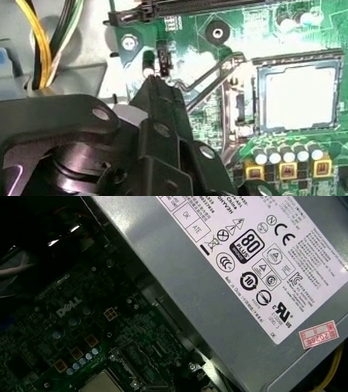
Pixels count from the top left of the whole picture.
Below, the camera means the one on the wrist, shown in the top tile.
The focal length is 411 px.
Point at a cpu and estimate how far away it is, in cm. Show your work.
Location: (299, 96)
Endpoints: (259, 97), (337, 90)
Size in pixels = √((337 - 259)² + (97 - 90)²) = 78 px
Real size ≈ 3.9 cm
Distance from the camera = focal length × real size / size in pixels = 411 × 3.9 / 78 = 20.5 cm
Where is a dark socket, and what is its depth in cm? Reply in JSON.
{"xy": [253, 113], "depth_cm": 21.7}
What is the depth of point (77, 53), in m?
0.221
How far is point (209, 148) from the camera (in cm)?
13.3
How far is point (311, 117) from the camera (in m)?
0.211
